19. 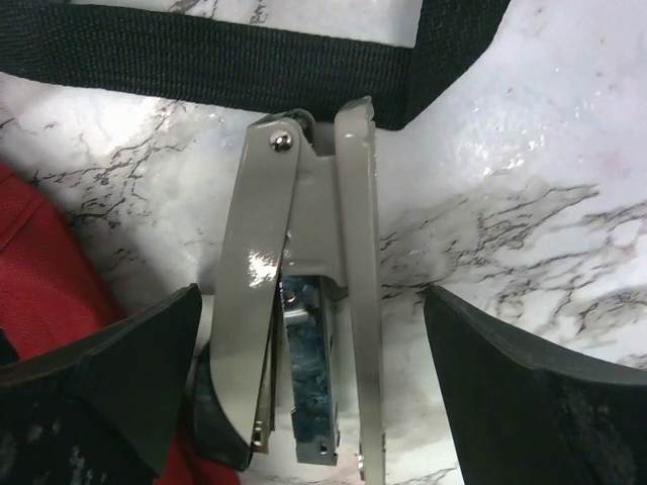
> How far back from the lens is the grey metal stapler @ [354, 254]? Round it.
Approximately 11 centimetres.
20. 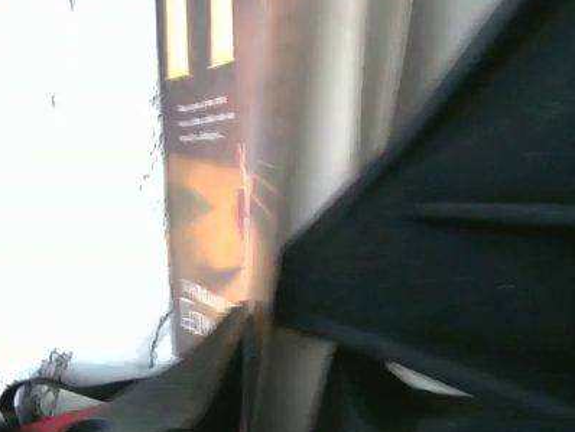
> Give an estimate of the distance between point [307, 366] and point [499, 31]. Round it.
I get 7 centimetres.
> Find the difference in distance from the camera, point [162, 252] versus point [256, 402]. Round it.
It's 12 centimetres farther away.
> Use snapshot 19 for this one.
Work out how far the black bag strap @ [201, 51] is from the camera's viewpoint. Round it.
I'd say 12 centimetres.
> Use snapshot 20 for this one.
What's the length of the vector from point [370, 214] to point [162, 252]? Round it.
Just about 16 centimetres.
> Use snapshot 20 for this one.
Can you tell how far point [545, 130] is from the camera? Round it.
It's 7 centimetres away.
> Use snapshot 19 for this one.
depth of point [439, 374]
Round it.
Close to 13 centimetres.
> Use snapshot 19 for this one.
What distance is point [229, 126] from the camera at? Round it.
It's 13 centimetres away.
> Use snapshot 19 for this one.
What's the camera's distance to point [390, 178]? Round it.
It's 13 centimetres away.
